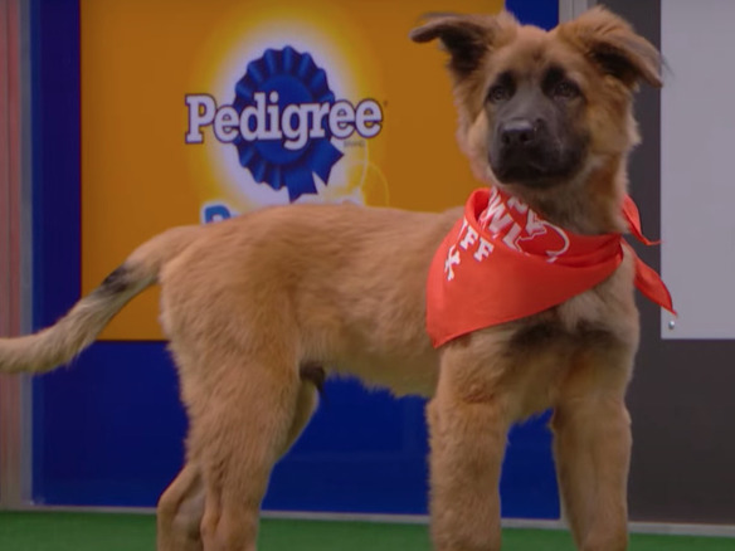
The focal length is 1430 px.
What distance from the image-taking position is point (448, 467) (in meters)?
4.25

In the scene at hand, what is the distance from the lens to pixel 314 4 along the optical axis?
23.2 feet

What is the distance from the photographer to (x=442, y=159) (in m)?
6.86

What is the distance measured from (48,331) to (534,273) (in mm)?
2001

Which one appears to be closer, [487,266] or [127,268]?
[487,266]

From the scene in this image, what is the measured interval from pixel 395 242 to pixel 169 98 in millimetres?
2616

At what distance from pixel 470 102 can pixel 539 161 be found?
1.46 feet

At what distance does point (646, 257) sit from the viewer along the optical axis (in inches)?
254

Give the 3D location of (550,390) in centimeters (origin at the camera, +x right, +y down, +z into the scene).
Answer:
(57, 36, 441)

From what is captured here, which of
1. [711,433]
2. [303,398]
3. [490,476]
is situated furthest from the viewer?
[711,433]

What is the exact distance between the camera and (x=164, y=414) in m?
7.28

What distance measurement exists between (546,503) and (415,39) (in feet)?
10.0

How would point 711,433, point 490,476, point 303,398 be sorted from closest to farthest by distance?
1. point 490,476
2. point 303,398
3. point 711,433

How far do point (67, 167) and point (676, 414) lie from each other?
3362 millimetres

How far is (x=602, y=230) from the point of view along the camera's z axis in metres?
4.41

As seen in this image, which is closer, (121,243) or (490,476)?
(490,476)

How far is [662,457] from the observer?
6.45m

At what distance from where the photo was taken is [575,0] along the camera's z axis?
6.60 m

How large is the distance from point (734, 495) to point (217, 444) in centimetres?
265

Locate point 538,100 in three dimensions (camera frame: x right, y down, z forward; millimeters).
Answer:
(496, -511, 4138)

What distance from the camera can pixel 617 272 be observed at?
4448 mm

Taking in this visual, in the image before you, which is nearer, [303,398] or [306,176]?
[303,398]

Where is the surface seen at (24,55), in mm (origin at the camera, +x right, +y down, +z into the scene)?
(-1788, -1146, 7481)
